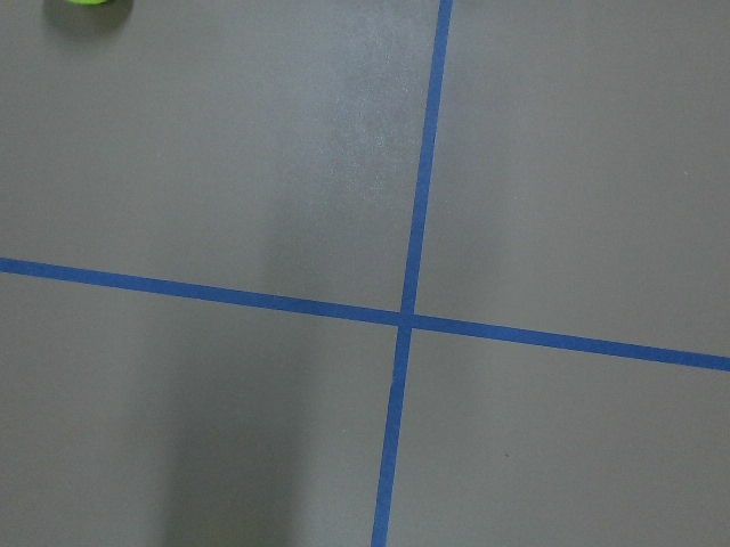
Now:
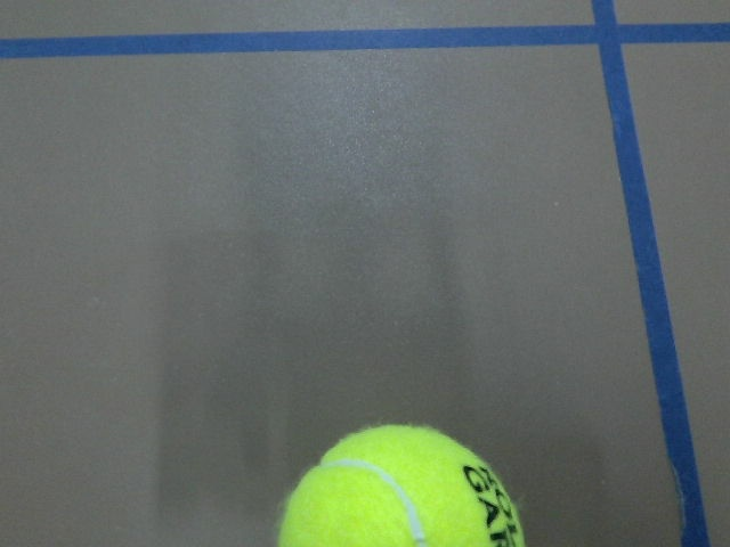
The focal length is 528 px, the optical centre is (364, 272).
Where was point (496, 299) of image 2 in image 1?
[295, 483]
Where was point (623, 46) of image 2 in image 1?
[413, 330]
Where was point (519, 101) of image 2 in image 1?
[338, 358]
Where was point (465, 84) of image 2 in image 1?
[308, 342]
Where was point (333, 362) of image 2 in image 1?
[194, 507]
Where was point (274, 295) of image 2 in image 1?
[168, 461]
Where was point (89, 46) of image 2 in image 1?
[80, 277]
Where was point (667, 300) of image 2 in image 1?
[393, 498]
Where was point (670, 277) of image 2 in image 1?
[399, 485]
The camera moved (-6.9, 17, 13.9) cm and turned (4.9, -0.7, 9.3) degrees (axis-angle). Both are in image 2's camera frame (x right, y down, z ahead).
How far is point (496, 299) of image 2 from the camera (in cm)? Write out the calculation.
Match in image 1: (295, 483)
Lens distortion: small
With the camera's turn undone = (295, 483) rotated by (-4.9, 0.7, -9.3) degrees = (339, 545)
Parallax in y = 545 - 299 = 246 px
Pixels from centre = 545 - 272 = 273 px
Depth = (focal length * move down - pixels from centre * move ahead) / parallax = (528 * 17 - 273 * 13.9) / 246 = (8976 - 3794.7) / 246 = 5181.3 / 246 = 21.1 cm
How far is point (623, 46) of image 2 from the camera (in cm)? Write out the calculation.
Match in image 1: (413, 330)
Lens distortion: small
With the camera's turn undone = (413, 330) rotated by (-4.9, 0.7, -9.3) degrees = (433, 367)
Parallax in y = 367 - 46 = 321 px
Pixels from centre = 367 - 272 = 95 px
Depth = (focal length * move down - pixels from centre * move ahead) / parallax = (528 * 17 - 95 * 13.9) / 321 = (8976 - 1320.5) / 321 = 7655.5 / 321 = 23.8 cm
